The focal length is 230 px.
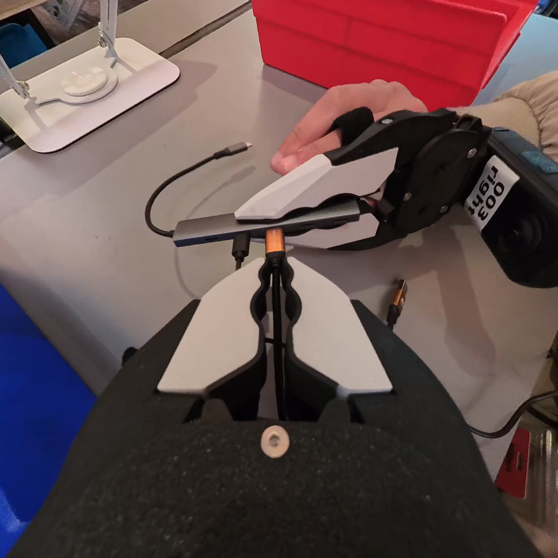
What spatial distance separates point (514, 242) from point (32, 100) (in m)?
0.547

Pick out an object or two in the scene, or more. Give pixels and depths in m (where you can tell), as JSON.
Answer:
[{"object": "white stand", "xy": [90, 91], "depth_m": 0.318}, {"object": "grey table", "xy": [106, 241], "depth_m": 0.241}, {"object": "grey hub", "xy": [272, 225], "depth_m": 0.147}, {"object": "black cable", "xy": [277, 332]}]

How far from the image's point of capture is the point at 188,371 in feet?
0.220

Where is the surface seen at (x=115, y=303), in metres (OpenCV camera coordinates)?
(-0.150, 0.023, 0.215)

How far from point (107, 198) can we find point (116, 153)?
0.229ft

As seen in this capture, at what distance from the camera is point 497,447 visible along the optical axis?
6.52 inches

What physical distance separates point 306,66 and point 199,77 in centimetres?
15.4

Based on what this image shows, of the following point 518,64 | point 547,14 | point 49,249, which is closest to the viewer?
point 49,249

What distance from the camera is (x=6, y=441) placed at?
99mm

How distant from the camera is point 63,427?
130 millimetres

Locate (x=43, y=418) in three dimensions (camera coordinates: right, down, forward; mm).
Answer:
(-125, 74, 124)

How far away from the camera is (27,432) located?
0.362ft

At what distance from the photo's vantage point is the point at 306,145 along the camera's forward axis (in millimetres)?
149

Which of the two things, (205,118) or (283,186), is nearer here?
(283,186)

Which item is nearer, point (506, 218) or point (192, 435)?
point (192, 435)

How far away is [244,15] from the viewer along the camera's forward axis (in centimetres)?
40.5

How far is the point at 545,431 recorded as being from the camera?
0.209 metres

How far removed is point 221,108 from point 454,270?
340 millimetres
